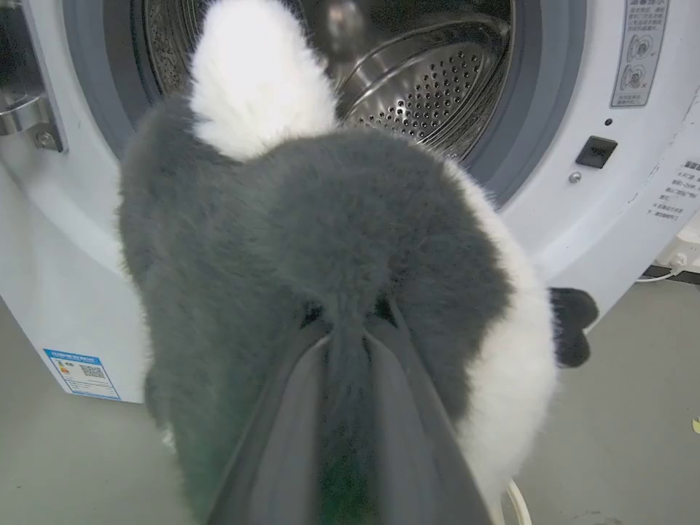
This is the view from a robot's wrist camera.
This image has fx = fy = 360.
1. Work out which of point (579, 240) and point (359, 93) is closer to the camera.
point (579, 240)
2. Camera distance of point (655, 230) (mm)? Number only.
273
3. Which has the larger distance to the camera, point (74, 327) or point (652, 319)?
point (652, 319)
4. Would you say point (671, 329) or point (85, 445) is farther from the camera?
point (671, 329)
